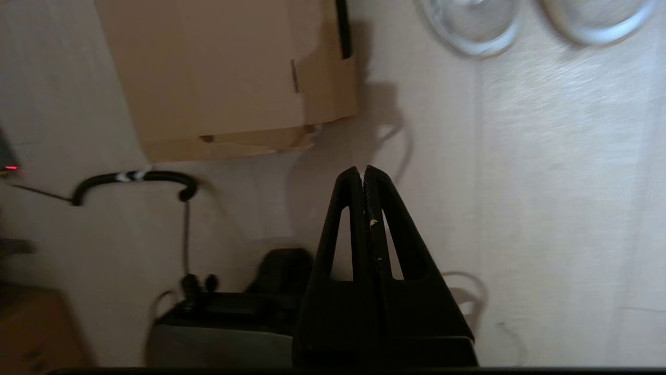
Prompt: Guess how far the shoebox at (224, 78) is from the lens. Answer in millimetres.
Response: That's 458 millimetres.

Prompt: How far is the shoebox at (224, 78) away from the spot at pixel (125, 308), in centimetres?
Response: It comes to 84 centimetres.

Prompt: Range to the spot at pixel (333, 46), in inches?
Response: 17 inches, roughly.

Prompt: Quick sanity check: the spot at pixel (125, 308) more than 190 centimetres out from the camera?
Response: No

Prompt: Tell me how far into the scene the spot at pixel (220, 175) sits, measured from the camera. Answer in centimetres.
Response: It's about 68 centimetres away.

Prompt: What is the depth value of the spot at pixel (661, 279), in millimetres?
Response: That's 473 millimetres.

